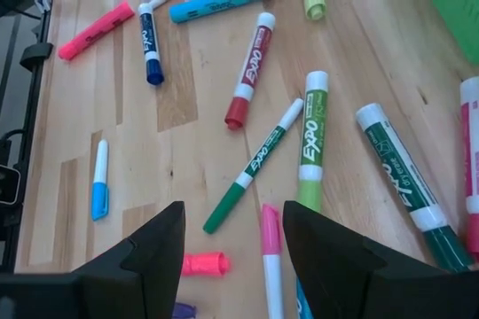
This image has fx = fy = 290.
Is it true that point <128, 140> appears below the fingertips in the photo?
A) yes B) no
B)
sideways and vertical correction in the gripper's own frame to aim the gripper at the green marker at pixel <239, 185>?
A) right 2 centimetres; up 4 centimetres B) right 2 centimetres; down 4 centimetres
B)
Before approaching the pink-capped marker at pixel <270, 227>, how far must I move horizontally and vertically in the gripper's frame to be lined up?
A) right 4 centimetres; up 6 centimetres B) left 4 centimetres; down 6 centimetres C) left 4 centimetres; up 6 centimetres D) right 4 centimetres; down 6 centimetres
D)
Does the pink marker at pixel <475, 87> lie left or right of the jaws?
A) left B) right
B)
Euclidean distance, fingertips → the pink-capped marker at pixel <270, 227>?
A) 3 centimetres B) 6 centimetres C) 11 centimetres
C)
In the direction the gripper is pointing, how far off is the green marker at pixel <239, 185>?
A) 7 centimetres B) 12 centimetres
B)
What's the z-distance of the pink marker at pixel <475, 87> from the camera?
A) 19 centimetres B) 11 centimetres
A)
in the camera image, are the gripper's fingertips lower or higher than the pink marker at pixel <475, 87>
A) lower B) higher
A)
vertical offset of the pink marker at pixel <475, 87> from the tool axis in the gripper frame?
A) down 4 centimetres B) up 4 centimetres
B)
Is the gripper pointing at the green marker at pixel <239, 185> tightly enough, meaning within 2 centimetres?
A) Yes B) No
B)
